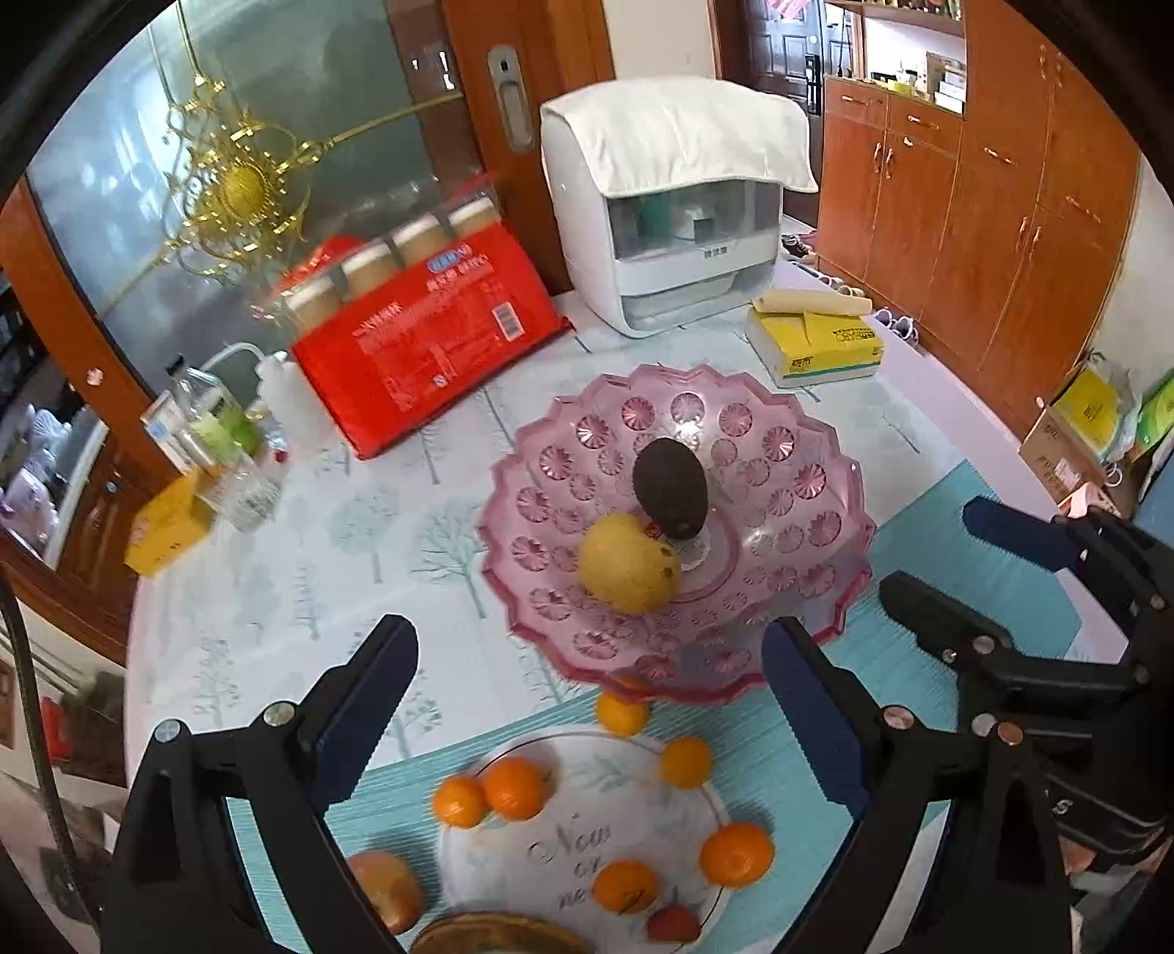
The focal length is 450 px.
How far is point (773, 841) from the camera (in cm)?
21.4
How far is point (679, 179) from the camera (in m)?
0.34
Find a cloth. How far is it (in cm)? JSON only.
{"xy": [685, 135], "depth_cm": 32.0}
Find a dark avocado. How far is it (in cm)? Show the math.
Pixel: (670, 489)
Edges: (648, 444), (698, 535)
Size in the image = sqrt((698 - 648)^2 + (535 - 444)^2) = 104 px
Physical size ≈ 8.0 cm
Depth = focal length * physical size / size in the image = 450 * 8.0 / 104 = 34.6 cm
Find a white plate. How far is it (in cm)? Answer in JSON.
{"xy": [588, 830], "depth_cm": 24.1}
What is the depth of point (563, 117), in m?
0.30
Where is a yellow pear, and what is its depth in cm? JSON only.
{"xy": [628, 566], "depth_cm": 28.2}
